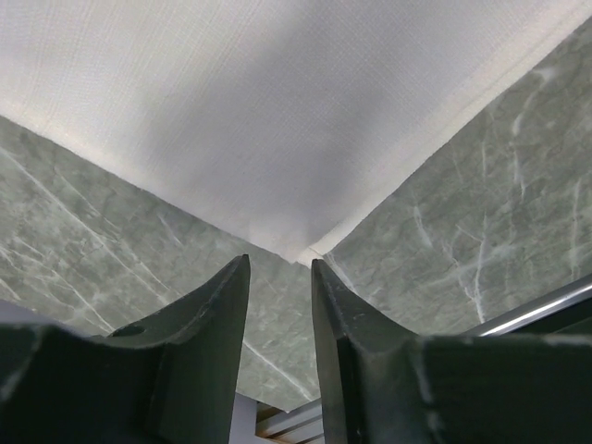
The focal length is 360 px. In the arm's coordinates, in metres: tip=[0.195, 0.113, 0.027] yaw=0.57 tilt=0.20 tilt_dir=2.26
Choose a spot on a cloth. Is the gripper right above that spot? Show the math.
Cloth: at (274, 117)
Going straight down, the gripper lands at: (283, 231)
Gap right in the picture ≈ -0.002 m
Gap up in the picture ≈ 0.055 m
Picture right, in the arm's axes = (cos(yaw), sin(yaw)) = (cos(0.57), sin(0.57)) = (0.842, 0.540)
Picture up, in the arm's axes = (-sin(yaw), cos(yaw)) = (-0.540, 0.842)
Move = gap right × picture right + gap up × picture up = -0.002 × (0.842, 0.540) + 0.055 × (-0.540, 0.842) = (-0.031, 0.045) m
Target = tip + move = (0.195, 0.113) + (-0.031, 0.045) = (0.164, 0.158) m
Distance to move = √((-0.031)² + 0.045²) = 0.055 m
Lined up (within 0.02 m)? 0.055 ≥ 0.02, so no
